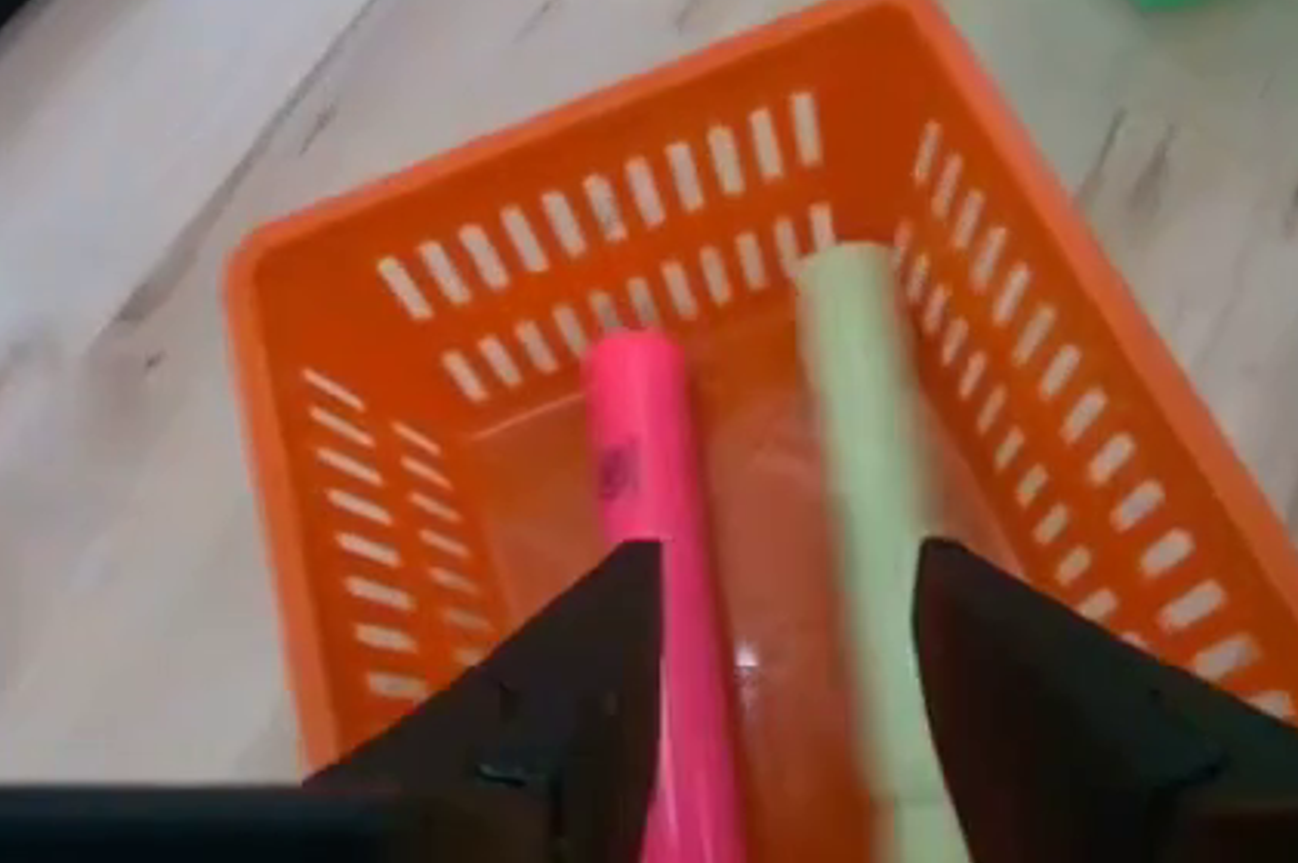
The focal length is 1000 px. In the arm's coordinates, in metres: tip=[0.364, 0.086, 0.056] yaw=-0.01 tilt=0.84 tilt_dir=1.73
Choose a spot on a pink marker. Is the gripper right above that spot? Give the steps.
Pink marker: pixel (639, 408)
Spot straight below the gripper: (837, 699)
Gap right in the image ≈ -0.028 m
Gap up in the image ≈ 0.045 m
Image right, in the arm's axes = (cos(yaw), sin(yaw)) = (cos(-0.01), sin(-0.01)) = (1.000, -0.010)
Image up, in the arm's axes = (-sin(yaw), cos(yaw)) = (0.010, 1.000)
Move = gap right × image right + gap up × image up = -0.028 × (1.000, -0.010) + 0.045 × (0.010, 1.000) = (-0.028, 0.045) m
Target = tip + move = (0.364, 0.086) + (-0.028, 0.045) = (0.336, 0.131) m
Length of the move = √((-0.028)² + 0.045²) = 0.053 m
Lined up (within 0.02 m)? 0.053 ≥ 0.02, so no
